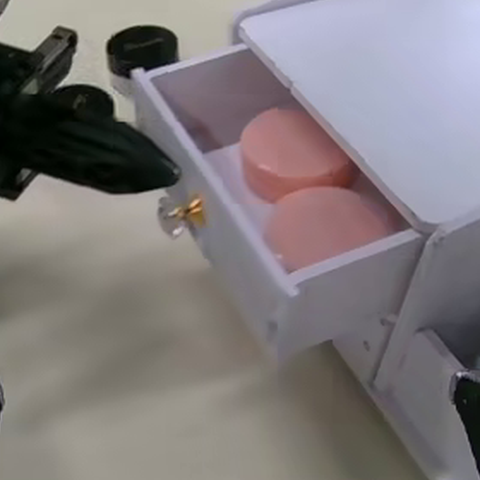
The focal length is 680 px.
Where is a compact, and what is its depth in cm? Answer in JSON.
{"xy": [143, 50], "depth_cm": 46.9}
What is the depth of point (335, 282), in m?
0.24
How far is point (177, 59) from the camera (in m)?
0.48
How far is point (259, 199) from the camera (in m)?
0.30
